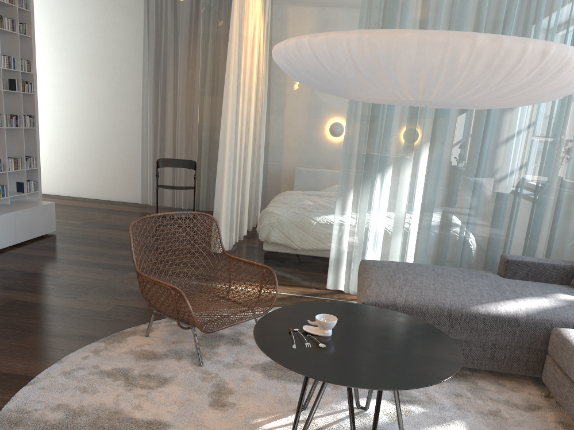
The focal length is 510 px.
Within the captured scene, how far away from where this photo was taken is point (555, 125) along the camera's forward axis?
11.5 feet

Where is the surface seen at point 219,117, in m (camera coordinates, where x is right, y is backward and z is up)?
(-0.50, -3.84, 0.72)

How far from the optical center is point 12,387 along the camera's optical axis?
7.66 ft

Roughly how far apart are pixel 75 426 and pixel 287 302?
1948 millimetres

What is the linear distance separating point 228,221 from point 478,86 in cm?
237

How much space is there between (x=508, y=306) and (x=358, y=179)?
1446mm

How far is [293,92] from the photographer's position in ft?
12.2

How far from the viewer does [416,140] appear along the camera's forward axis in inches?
144

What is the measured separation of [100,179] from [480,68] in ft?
21.9

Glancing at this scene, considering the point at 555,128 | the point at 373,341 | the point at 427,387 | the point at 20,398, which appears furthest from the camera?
the point at 555,128

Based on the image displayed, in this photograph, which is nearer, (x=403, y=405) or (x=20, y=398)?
(x=20, y=398)

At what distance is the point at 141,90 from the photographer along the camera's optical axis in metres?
6.92

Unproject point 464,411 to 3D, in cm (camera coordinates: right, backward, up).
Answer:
(87, -242, -96)

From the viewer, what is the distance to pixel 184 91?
271 inches

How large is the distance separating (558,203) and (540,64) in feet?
6.80

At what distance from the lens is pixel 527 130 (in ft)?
11.6

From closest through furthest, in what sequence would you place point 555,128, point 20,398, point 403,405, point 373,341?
point 373,341, point 20,398, point 403,405, point 555,128

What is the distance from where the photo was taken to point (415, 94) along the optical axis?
6.95 ft

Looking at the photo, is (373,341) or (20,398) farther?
(20,398)

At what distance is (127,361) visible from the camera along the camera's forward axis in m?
2.66

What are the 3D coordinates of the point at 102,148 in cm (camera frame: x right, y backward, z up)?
(-268, -748, 96)

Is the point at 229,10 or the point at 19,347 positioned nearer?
the point at 19,347

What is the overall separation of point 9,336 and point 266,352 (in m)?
1.84
